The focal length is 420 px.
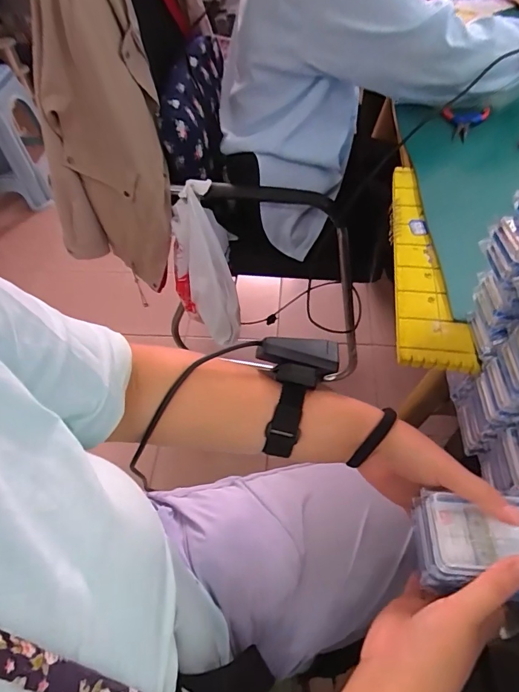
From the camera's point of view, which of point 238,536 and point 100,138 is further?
point 100,138

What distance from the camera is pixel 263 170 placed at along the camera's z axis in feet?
3.04

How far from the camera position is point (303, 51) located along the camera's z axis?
2.661ft

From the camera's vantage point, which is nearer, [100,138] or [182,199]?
[100,138]

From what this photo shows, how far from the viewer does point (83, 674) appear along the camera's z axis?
18.8 cm

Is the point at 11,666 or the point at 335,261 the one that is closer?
the point at 11,666

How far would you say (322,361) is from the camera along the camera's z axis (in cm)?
36.9

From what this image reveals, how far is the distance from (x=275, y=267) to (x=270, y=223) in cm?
13.1

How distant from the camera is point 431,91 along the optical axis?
76.3 centimetres

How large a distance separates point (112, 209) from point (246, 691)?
897 mm

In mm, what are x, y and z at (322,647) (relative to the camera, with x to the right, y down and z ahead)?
(66, 316, 442)

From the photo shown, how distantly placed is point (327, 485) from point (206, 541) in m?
0.14

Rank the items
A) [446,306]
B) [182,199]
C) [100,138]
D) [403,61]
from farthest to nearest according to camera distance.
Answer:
[182,199] > [100,138] > [403,61] > [446,306]

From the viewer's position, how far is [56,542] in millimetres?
193

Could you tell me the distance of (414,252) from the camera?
1.707 ft

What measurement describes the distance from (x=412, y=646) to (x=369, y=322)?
1.12 meters

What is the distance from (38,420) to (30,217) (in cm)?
241.7

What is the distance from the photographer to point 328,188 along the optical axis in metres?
0.94

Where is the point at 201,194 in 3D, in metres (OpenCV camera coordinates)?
(-0.128, -0.332, 0.933)

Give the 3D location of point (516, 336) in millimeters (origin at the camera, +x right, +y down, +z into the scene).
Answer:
(219, -8, 368)

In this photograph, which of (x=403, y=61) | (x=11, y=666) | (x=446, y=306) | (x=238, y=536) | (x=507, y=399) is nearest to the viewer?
(x=11, y=666)

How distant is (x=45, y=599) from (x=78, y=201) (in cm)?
91.5

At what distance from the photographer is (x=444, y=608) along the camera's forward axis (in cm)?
28.1
